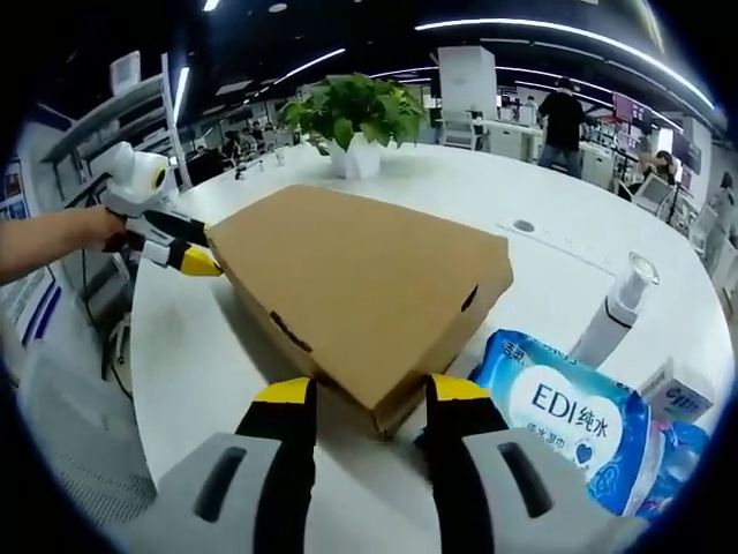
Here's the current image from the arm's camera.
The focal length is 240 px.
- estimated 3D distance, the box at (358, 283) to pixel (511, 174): 67 cm
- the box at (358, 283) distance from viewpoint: 14 cm
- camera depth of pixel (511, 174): 58 cm
